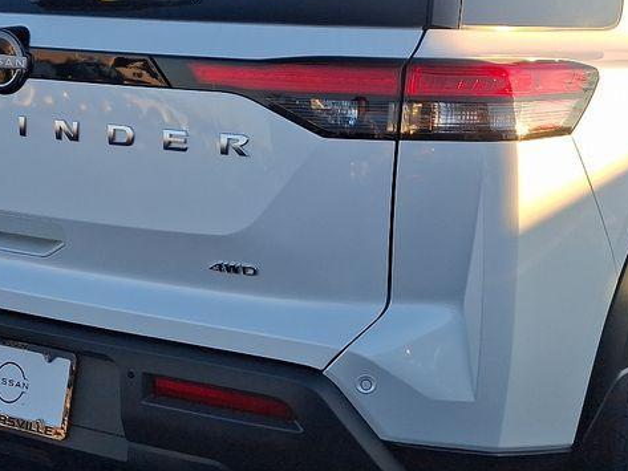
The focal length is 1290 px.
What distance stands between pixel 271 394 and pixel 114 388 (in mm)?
359

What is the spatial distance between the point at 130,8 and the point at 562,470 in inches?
50.3

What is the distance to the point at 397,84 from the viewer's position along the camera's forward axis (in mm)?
2351

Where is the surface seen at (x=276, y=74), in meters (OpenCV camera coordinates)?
(-0.07, -0.30, 2.39)

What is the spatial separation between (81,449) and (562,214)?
1068mm

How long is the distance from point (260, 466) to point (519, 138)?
79 centimetres

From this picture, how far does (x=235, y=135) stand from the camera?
2.42 metres

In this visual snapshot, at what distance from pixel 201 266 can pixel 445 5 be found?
0.68m

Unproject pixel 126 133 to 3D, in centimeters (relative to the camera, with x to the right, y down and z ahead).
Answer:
(-37, -20, 252)

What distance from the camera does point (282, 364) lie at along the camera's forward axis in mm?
2428

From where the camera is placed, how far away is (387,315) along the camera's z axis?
7.83 feet

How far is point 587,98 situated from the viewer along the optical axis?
259 cm

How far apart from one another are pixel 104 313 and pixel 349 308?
51cm

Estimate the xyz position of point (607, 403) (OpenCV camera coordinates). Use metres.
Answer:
(0.61, 0.35, 2.69)

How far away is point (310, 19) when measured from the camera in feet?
8.03

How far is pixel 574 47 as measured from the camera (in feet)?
8.79

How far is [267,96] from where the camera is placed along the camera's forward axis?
240 cm

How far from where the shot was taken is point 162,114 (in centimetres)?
248
